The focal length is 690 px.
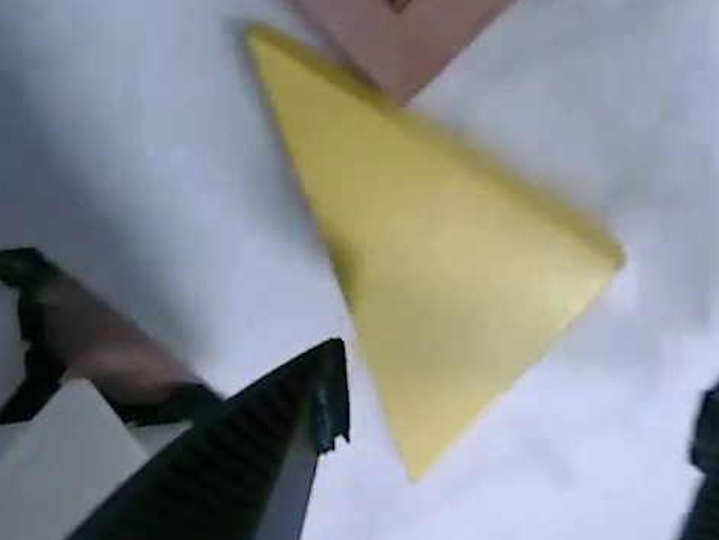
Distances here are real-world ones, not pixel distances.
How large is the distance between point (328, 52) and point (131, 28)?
0.113ft

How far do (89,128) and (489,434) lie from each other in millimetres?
101

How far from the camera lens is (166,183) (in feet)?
0.434

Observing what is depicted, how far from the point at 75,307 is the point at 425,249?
0.263 feet

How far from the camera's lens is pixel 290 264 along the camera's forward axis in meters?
0.136

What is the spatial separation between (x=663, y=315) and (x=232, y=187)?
8.3 cm

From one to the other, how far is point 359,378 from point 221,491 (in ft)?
0.192

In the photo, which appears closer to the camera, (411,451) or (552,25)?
(552,25)

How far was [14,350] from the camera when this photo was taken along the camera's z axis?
148 mm

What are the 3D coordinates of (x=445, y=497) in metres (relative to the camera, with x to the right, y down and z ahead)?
(0.020, 0.053, 0.160)

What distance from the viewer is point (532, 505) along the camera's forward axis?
15.6 centimetres

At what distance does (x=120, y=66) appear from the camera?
12.2 cm

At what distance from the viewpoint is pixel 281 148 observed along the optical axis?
124 millimetres

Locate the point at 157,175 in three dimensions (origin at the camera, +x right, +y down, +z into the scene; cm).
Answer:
(-3.8, -1.8, 13.2)

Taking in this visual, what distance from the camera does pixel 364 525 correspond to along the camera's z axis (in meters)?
0.170

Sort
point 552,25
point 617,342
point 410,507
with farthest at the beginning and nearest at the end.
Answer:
1. point 410,507
2. point 617,342
3. point 552,25

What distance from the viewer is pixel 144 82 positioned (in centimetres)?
12.3

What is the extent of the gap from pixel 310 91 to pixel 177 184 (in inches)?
1.48

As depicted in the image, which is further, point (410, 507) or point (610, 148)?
point (410, 507)

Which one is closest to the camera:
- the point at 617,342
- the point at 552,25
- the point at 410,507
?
the point at 552,25

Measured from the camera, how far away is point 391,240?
11.8 centimetres

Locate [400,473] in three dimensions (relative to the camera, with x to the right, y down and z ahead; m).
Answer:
(0.010, 0.047, 0.159)

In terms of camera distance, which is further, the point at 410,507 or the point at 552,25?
the point at 410,507
